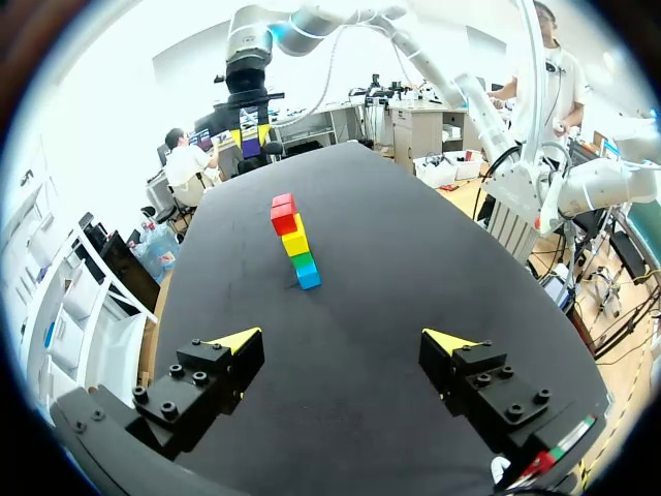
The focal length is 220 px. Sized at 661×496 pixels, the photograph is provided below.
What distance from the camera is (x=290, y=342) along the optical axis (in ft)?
0.904

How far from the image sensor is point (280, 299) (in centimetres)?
33.0

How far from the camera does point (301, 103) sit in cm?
241.8

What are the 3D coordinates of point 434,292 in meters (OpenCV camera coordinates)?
(0.138, 0.059, 0.297)

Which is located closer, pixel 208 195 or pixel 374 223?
pixel 374 223

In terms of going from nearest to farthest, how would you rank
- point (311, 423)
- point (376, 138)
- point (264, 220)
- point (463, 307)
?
point (311, 423), point (463, 307), point (264, 220), point (376, 138)

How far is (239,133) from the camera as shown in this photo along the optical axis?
0.309m

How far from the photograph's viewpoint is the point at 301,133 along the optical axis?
8.478 ft

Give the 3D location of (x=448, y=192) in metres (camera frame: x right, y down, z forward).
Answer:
(1.061, -0.591, 1.898)

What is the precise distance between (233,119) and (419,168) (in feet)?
6.467

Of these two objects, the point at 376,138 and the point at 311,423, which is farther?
the point at 376,138

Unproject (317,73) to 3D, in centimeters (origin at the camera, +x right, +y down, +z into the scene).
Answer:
(-31.4, -242.7, 220.3)

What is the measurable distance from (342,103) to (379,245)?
2.732m

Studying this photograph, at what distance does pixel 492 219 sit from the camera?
2.051 ft

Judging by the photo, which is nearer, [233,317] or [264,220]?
[233,317]

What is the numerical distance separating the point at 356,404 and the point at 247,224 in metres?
0.462

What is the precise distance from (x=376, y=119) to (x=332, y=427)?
284.3 cm

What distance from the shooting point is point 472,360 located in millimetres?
68

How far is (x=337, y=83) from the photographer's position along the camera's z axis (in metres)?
2.342

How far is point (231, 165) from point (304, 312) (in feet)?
10.504

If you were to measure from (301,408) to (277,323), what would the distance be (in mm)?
129

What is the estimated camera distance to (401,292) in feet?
1.010

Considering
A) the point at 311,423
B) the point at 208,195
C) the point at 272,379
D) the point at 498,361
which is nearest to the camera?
the point at 498,361
